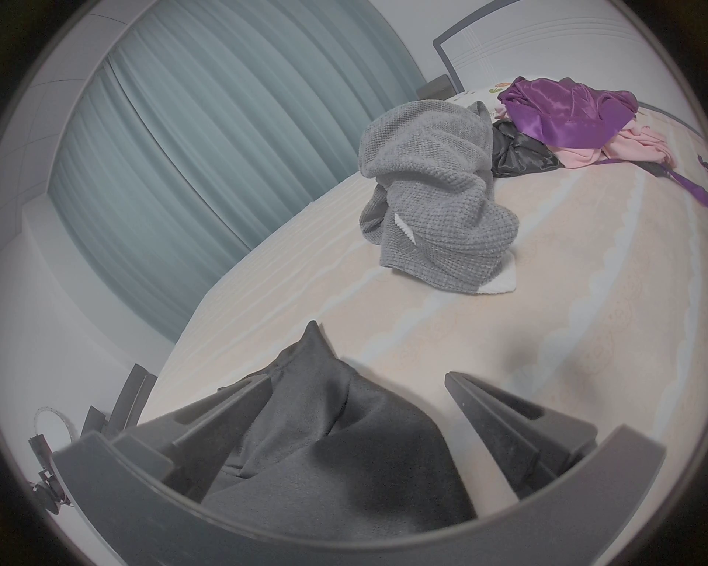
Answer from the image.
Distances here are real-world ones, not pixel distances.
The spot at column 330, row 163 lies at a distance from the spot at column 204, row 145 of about 33.1 inches.
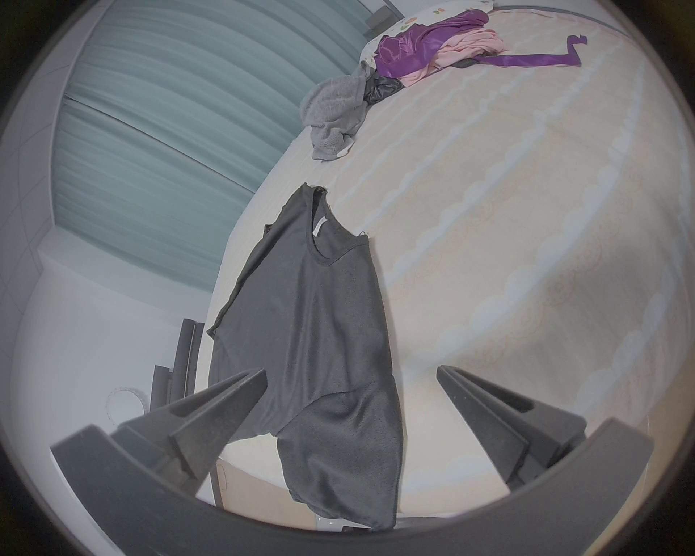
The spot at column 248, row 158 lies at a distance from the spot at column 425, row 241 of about 64.7 inches.
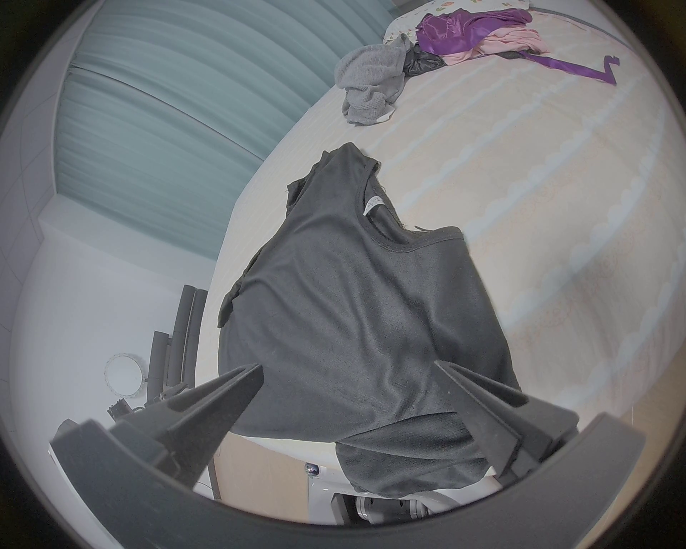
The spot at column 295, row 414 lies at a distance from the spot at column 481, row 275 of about 9.9 inches.
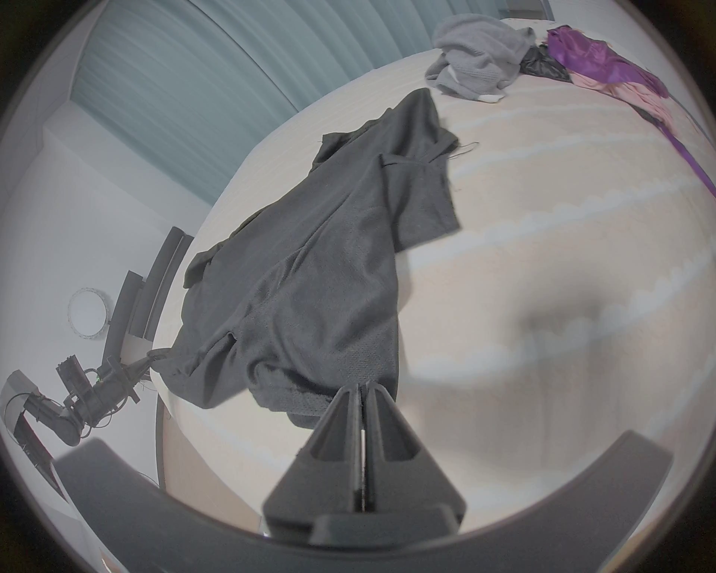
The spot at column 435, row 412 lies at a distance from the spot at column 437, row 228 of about 4.5 inches.
